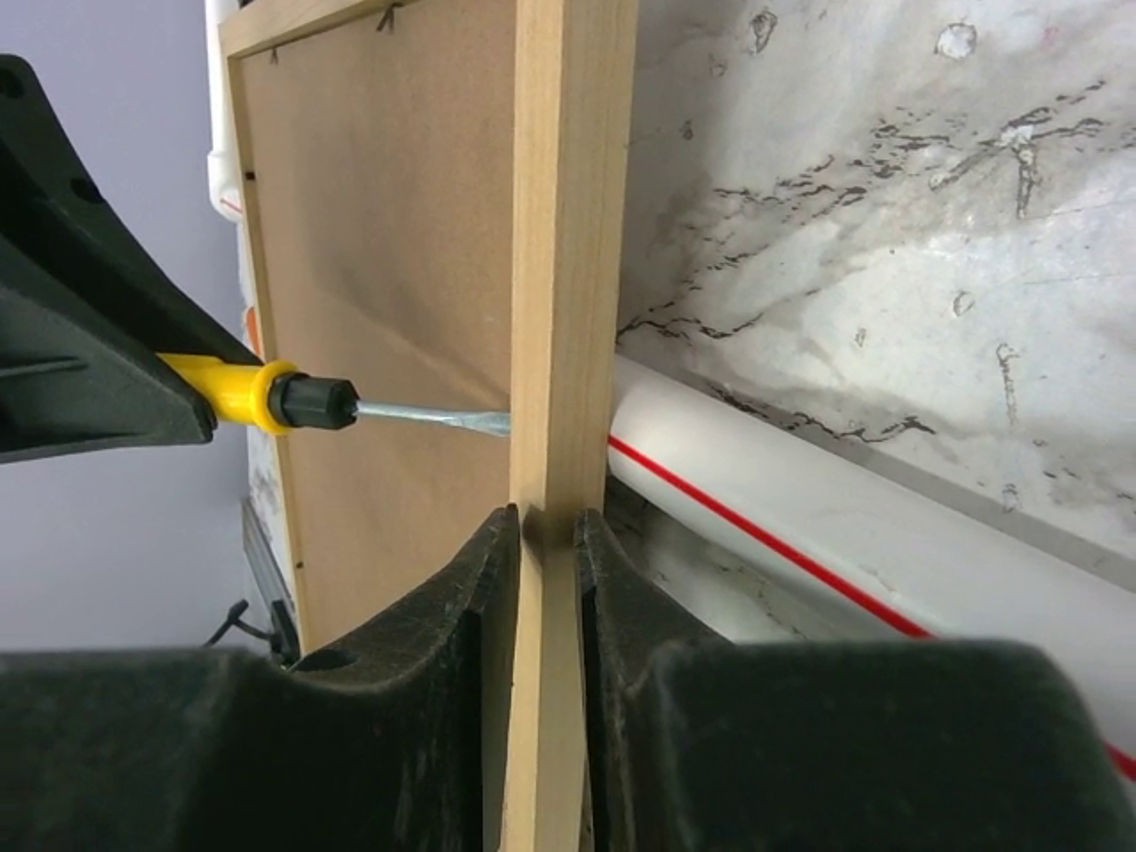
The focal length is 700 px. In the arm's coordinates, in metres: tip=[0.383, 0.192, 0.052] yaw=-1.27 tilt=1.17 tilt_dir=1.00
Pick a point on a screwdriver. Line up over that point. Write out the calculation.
Screwdriver: pixel (274, 398)
Spot straight below the gripper: (546, 522)
Offset right in the image ≈ -0.059 m
Offset up in the image ≈ 0.027 m
Image right, in the arm's axes = (cos(yaw), sin(yaw)) = (cos(-1.27), sin(-1.27)) = (0.296, -0.955)
Image up, in the arm's axes = (-sin(yaw), cos(yaw)) = (0.955, 0.296)
Move = offset right × image right + offset up × image up = -0.059 × (0.296, -0.955) + 0.027 × (0.955, 0.296) = (0.008, 0.064) m
Target = tip + move = (0.383, 0.192) + (0.008, 0.064) = (0.391, 0.256) m
Distance to move = √(0.008² + 0.064²) = 0.064 m
Already lined up (within 0.02 m)? 0.064 ≥ 0.02, so no
